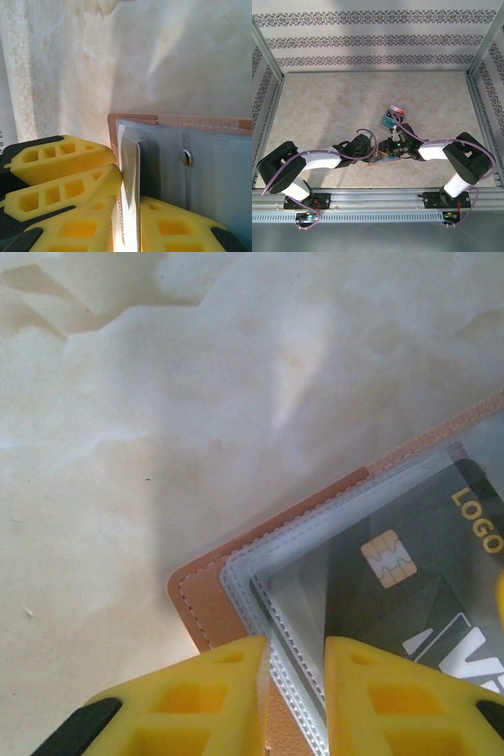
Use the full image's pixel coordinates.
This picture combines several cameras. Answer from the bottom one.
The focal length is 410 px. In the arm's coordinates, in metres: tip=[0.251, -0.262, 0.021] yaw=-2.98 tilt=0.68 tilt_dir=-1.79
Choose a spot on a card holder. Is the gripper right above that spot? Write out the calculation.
Card holder: at (205, 609)
Spot straight below the gripper: (294, 655)
Error right in the image ~ -0.021 m
Error up in the image ~ 0.010 m
Image right, in the arm's axes = (cos(yaw), sin(yaw)) = (cos(-2.98), sin(-2.98)) = (-0.987, -0.161)
Image up, in the arm's axes = (-sin(yaw), cos(yaw)) = (0.161, -0.987)
Move = error right * image right + error up * image up = -0.021 * (-0.987, -0.161) + 0.010 * (0.161, -0.987) = (0.022, -0.006) m
Target = tip + move = (0.251, -0.262) + (0.022, -0.006) = (0.273, -0.268) m
Length of the move = sqrt(0.022**2 + (-0.006)**2) = 0.023 m
Lined up (within 0.02 m)? 0.023 >= 0.02, so no
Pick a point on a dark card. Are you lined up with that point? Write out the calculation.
Dark card: at (406, 557)
Spot straight below the gripper: (294, 655)
Error right in the image ~ 0.032 m
Error up in the image ~ 0.023 m
Image right, in the arm's axes = (cos(yaw), sin(yaw)) = (cos(-2.98), sin(-2.98)) = (-0.987, -0.161)
Image up, in the arm's axes = (-sin(yaw), cos(yaw)) = (0.161, -0.987)
Move = error right * image right + error up * image up = 0.032 * (-0.987, -0.161) + 0.023 * (0.161, -0.987) = (-0.028, -0.028) m
Target = tip + move = (0.251, -0.262) + (-0.028, -0.028) = (0.223, -0.290) m
Length of the move = sqrt((-0.028)**2 + (-0.028)**2) = 0.040 m
Lined up (within 0.02 m)? 0.040 >= 0.02, so no
